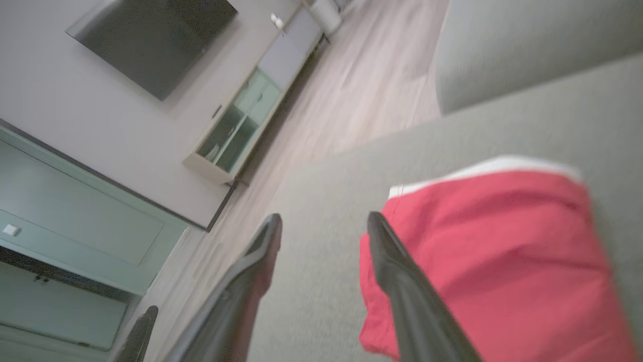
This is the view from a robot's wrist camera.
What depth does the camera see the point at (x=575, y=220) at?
13.8 centimeters

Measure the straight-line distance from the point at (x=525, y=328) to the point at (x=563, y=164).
14.2 centimeters

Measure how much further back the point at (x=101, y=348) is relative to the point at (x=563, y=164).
242.6 centimeters

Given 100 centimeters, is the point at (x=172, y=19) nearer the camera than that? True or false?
false

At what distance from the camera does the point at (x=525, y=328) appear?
12.8 centimeters

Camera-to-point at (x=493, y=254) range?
15.3 centimeters

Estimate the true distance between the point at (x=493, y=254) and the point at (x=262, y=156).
227.5 centimeters

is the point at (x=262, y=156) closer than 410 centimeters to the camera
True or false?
true

